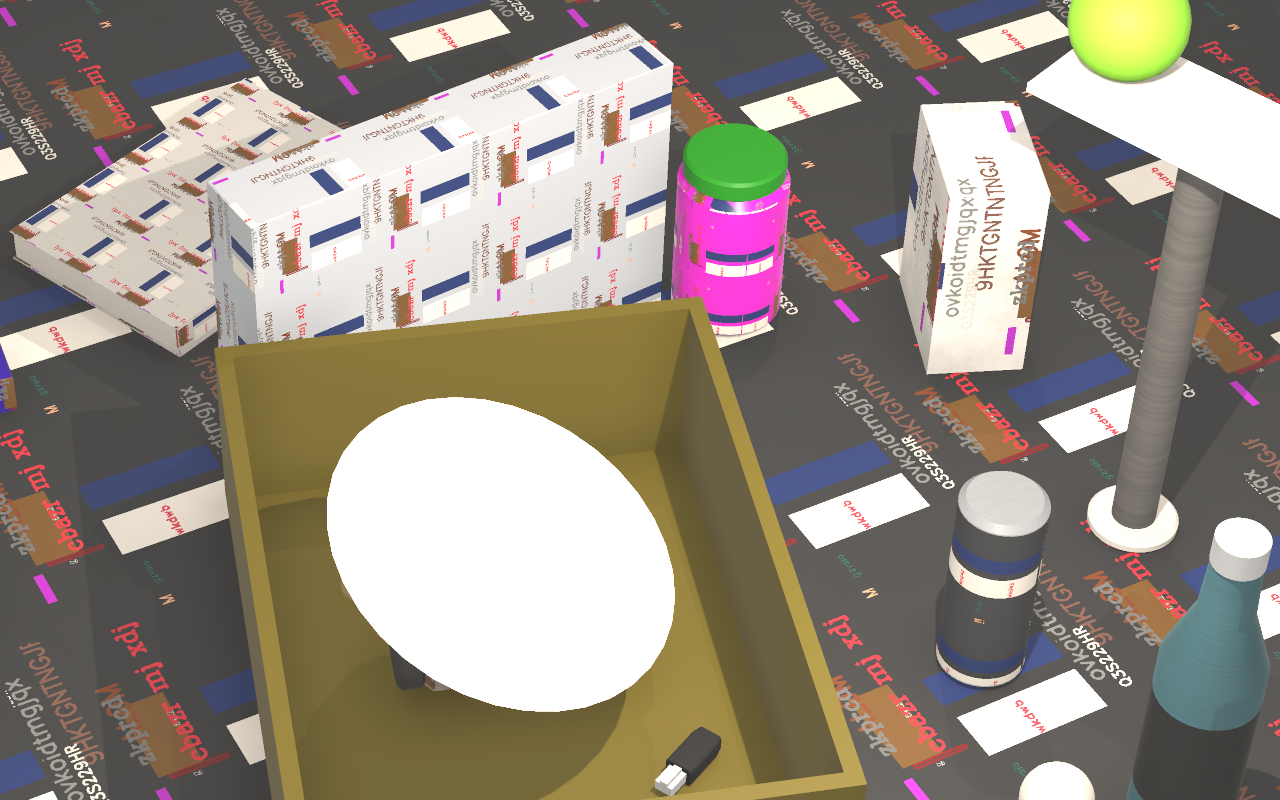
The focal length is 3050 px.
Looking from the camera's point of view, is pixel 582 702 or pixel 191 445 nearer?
pixel 582 702

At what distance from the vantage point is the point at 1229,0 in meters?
2.355

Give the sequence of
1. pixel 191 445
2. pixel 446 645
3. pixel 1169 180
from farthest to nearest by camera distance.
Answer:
1. pixel 1169 180
2. pixel 191 445
3. pixel 446 645

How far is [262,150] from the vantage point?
2132 mm

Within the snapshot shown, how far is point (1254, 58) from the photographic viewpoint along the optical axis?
2299 mm

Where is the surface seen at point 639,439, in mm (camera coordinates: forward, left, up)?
(1941, 0, -25)

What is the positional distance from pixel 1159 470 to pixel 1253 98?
261 mm

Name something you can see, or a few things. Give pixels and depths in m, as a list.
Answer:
- box [458,204]: 1.886 m
- can [992,577]: 1.746 m

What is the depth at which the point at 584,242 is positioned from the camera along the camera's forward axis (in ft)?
6.491

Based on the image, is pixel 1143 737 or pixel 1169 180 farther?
pixel 1169 180

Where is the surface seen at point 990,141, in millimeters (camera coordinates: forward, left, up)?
(1963, -225, 166)

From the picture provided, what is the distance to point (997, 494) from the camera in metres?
1.741

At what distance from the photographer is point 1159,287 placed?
1.785 metres

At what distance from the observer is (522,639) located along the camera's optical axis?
1.693 meters

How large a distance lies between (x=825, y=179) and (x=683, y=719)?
53.0cm

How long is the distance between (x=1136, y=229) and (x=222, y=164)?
25.20 inches

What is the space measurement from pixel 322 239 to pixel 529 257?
0.171 m

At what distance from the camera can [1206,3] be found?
2.351 meters
